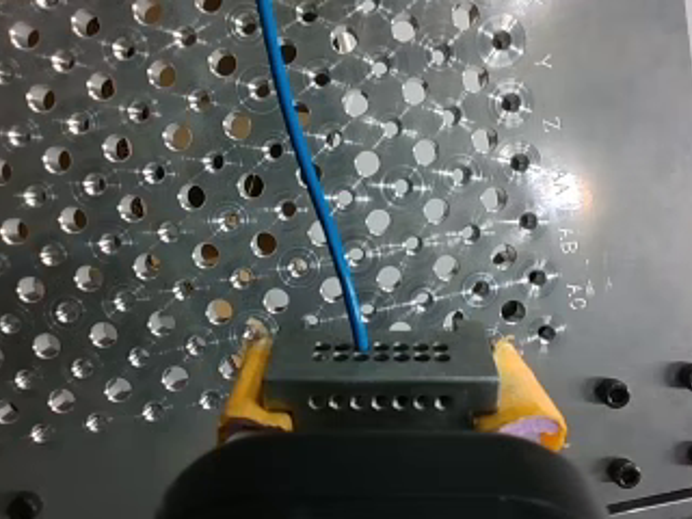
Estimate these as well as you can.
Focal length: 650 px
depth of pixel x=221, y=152 21.9 centimetres
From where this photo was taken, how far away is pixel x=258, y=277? 22.3 centimetres
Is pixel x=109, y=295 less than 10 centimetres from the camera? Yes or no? no
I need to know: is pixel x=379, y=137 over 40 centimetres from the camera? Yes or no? no
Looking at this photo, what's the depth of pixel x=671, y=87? 21.5 centimetres
